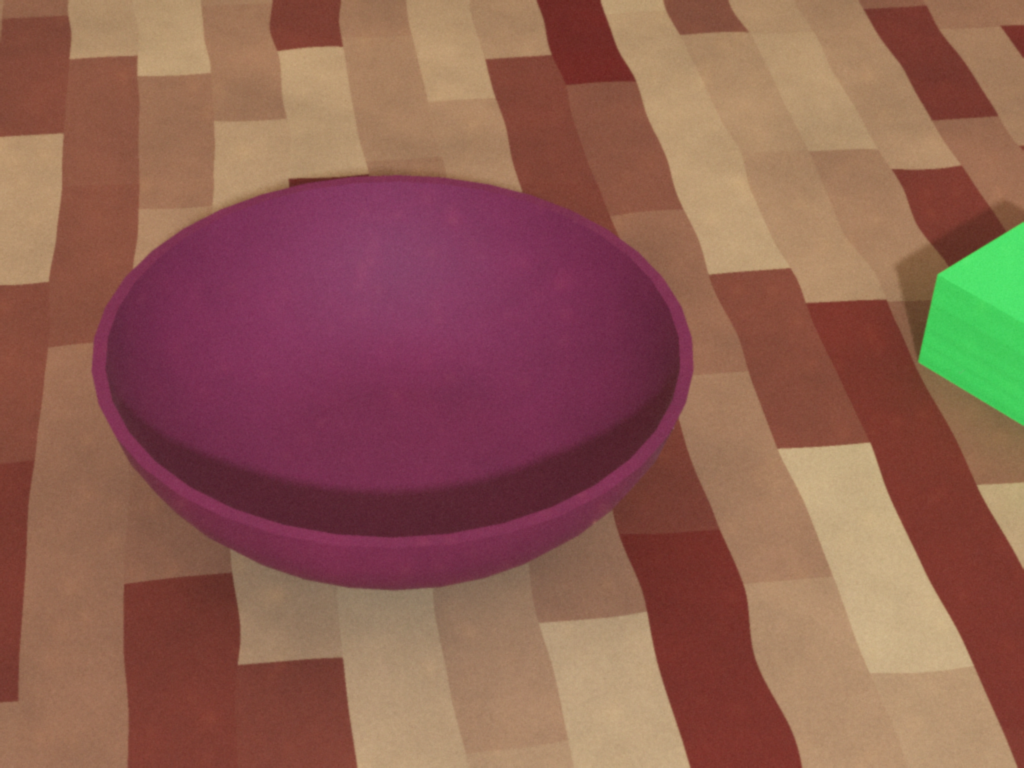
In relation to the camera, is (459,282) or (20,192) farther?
(20,192)

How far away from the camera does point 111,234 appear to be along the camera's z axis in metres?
0.51

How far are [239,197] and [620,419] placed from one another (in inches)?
6.14

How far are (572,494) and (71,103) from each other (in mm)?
237

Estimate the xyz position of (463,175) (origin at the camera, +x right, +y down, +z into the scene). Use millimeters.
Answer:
(-14, -62, 538)

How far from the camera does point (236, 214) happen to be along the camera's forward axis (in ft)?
1.47

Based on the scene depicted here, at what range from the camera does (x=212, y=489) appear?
41.4 centimetres

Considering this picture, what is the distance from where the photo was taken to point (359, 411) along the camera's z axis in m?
0.45

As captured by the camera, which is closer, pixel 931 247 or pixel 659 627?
pixel 659 627

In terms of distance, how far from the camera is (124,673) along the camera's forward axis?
385 millimetres

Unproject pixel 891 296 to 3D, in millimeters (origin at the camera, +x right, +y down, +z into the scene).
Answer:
(104, -24, 498)

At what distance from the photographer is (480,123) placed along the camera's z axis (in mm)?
561

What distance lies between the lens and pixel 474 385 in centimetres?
45.6

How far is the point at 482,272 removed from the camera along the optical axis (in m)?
0.46

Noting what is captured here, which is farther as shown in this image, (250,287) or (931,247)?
(931,247)

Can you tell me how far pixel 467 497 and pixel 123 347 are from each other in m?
0.09

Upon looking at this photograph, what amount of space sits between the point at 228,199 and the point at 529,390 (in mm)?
126
